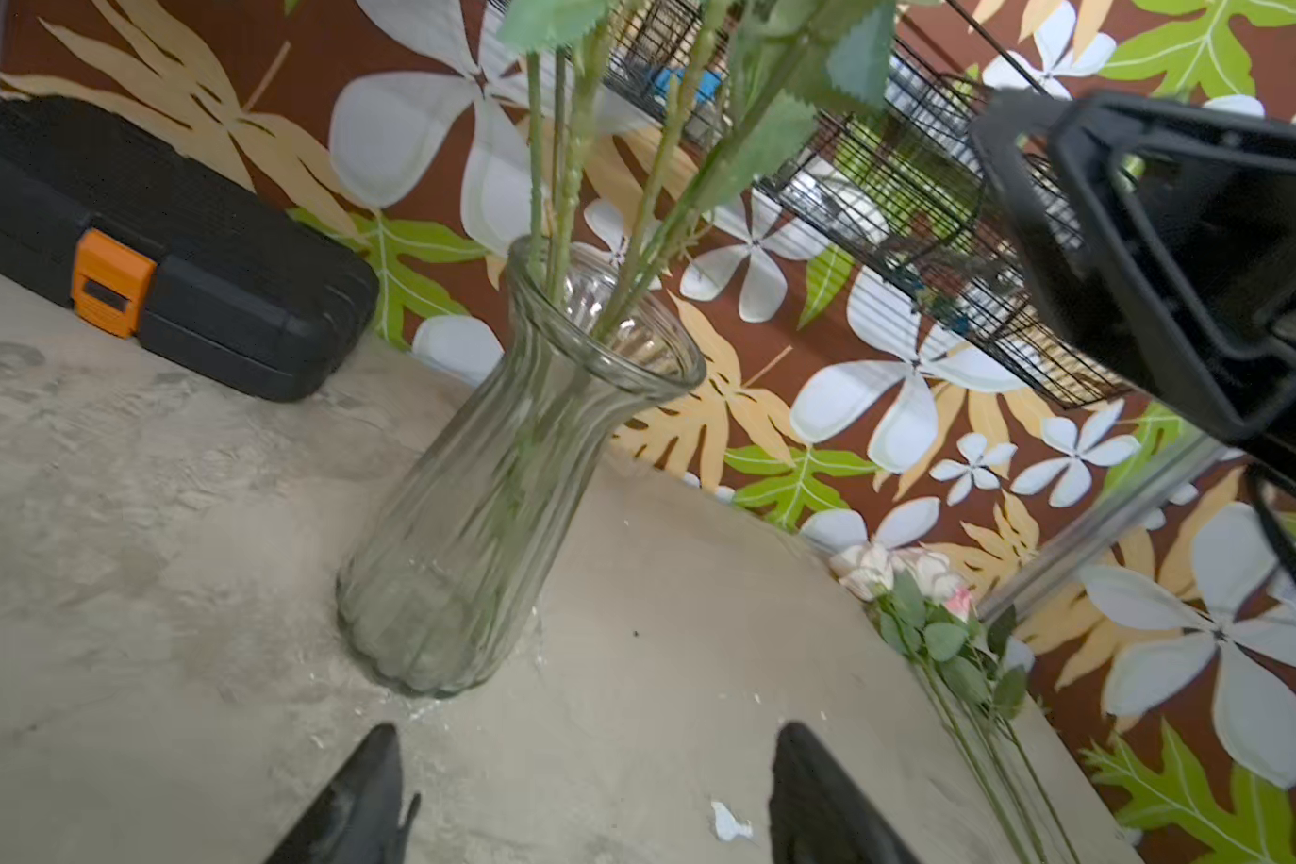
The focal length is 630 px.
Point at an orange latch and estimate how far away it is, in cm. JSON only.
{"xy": [113, 274], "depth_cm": 36.9}
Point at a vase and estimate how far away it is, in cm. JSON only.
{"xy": [484, 506], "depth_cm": 28.1}
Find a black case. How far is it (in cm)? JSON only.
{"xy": [257, 308], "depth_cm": 39.0}
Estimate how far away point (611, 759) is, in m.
0.367
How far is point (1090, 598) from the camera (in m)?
0.800
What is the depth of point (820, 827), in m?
0.077
